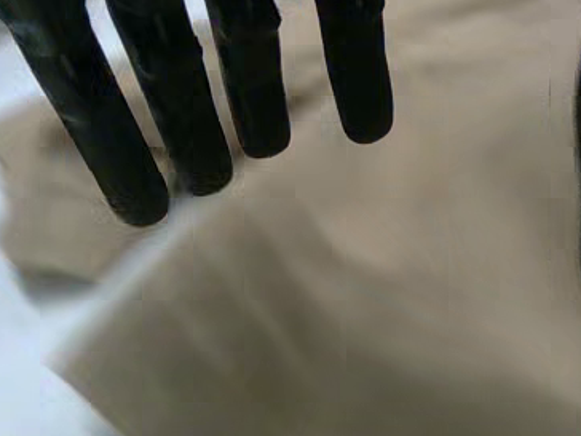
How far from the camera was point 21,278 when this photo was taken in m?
0.32

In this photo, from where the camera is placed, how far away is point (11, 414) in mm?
245

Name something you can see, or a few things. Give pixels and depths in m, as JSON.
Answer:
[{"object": "leg hem", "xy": [205, 420], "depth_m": 0.218}]

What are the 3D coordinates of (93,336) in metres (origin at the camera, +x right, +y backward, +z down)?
(-0.081, -0.264, 0.049)

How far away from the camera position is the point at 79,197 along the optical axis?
1.210 feet

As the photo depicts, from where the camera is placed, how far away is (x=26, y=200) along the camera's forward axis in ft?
1.26

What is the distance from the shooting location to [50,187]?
388 mm

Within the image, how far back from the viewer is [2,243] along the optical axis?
35.3 centimetres

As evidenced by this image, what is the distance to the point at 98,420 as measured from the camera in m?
0.23

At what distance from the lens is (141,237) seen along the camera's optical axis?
0.32m
